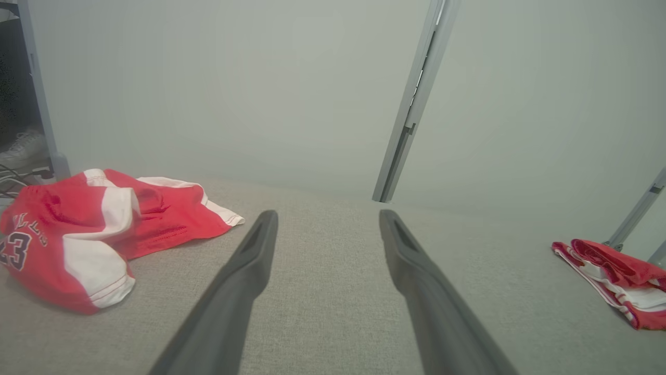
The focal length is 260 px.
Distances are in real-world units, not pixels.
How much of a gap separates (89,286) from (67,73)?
748 mm

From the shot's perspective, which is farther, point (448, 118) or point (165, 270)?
point (448, 118)

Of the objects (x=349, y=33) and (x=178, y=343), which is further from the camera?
(x=349, y=33)

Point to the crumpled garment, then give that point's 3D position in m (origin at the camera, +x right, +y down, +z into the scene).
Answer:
[94, 235], at (-0.217, 0.048, 0.230)

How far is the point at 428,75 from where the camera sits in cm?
70.2

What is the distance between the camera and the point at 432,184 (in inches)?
33.33

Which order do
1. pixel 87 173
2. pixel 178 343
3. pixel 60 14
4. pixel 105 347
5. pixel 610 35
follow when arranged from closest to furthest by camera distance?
pixel 178 343
pixel 105 347
pixel 87 173
pixel 60 14
pixel 610 35

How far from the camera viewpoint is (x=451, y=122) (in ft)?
2.49

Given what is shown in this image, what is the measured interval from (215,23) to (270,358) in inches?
27.76

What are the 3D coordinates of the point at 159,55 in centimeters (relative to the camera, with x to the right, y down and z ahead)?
(-43.0, -32.0, 63.5)

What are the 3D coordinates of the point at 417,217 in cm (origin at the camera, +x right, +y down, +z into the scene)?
(16.4, 6.7, 49.0)

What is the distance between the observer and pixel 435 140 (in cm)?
78.3

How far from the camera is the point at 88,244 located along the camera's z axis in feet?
0.73

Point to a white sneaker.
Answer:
(21, 146)

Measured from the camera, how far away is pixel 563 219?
919 millimetres

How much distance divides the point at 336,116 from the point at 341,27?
0.22 metres

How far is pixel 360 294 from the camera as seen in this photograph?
0.28 metres

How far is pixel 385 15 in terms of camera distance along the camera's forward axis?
0.63 metres

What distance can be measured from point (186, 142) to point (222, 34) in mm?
313
